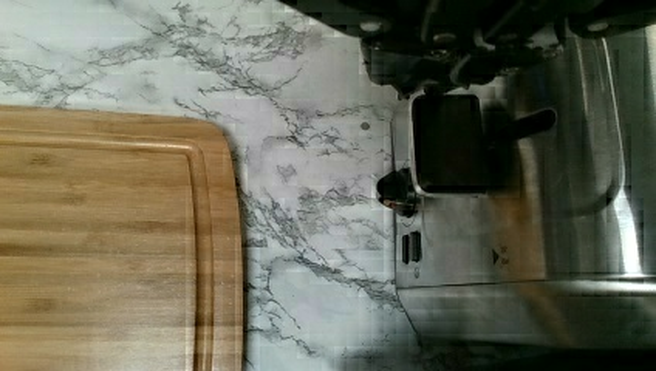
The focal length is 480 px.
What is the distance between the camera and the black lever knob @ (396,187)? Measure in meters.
Depth: 0.267m.
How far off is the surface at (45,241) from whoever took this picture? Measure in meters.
0.266m.
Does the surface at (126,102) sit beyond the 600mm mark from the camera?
No.
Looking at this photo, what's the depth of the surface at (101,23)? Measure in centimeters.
I'd estimate 32.1cm.
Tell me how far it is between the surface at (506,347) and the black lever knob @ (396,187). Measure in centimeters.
Best guess: 10.4cm.
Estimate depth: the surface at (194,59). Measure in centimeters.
Maybe 32.6cm.
